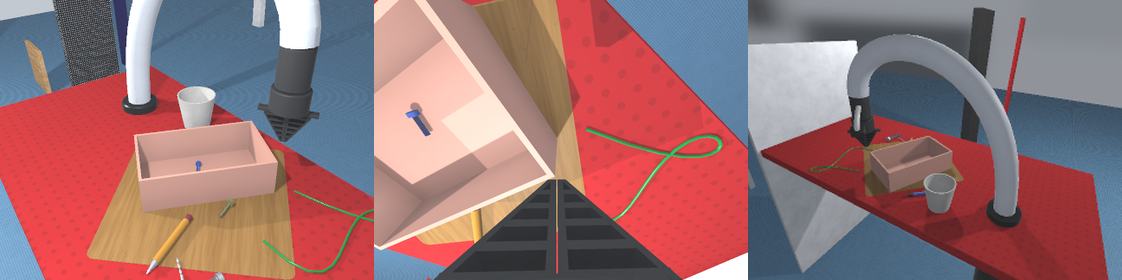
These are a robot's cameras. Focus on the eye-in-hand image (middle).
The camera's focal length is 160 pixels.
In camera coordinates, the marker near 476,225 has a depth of 26 centimeters.
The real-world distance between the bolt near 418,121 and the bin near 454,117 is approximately 4 centimeters.
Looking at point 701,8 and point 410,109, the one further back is point 701,8.
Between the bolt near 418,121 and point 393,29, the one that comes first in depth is point 393,29.
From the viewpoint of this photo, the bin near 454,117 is 18 centimeters away.
